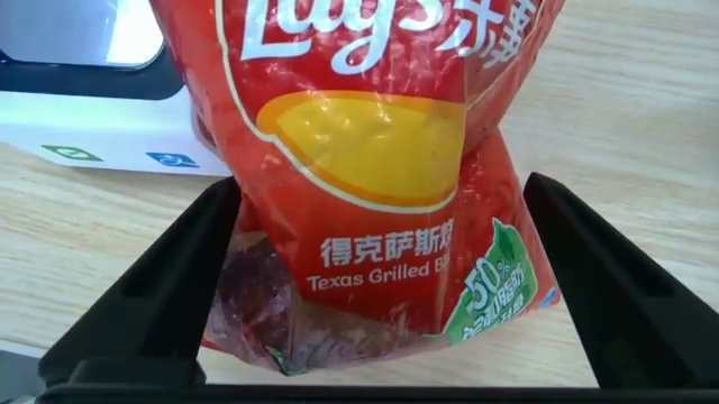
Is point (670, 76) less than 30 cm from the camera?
Yes

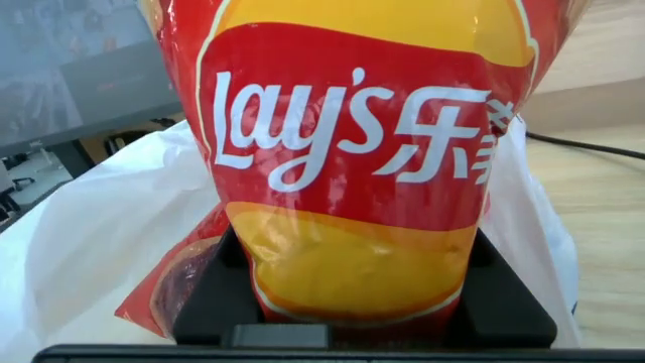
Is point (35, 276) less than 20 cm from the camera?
Yes

